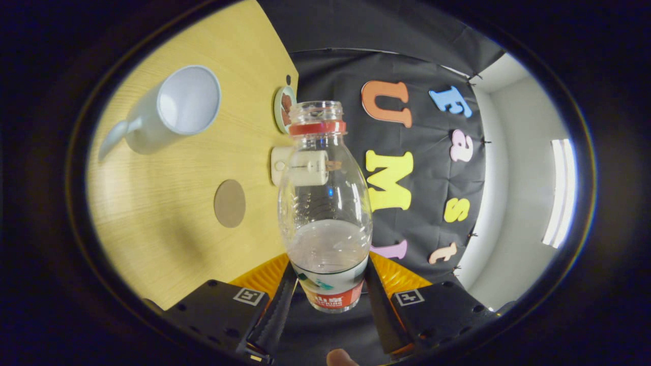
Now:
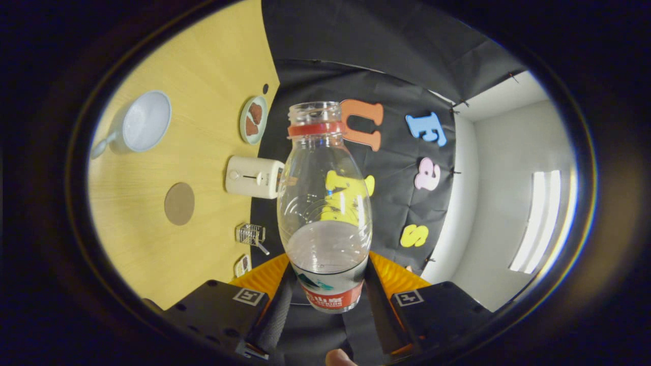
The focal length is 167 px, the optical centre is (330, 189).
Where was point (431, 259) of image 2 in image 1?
[474, 234]
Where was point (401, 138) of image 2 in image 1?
[429, 112]
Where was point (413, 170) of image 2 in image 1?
[447, 143]
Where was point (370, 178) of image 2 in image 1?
[408, 154]
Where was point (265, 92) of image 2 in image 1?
[289, 82]
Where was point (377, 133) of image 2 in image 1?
[406, 110]
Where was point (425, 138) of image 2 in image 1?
[452, 111]
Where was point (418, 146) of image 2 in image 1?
[447, 119]
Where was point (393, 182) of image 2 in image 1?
[431, 156]
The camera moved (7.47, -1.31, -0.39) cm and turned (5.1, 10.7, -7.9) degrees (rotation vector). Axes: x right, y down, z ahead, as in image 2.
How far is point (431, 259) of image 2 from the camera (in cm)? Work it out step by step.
Match in image 1: (474, 234)
Lens distortion: too large to triangulate
Estimated depth ≈ 121.1 cm
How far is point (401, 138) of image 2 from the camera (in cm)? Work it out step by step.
Match in image 1: (429, 112)
Lens distortion: too large to triangulate
Estimated depth ≈ 102.2 cm
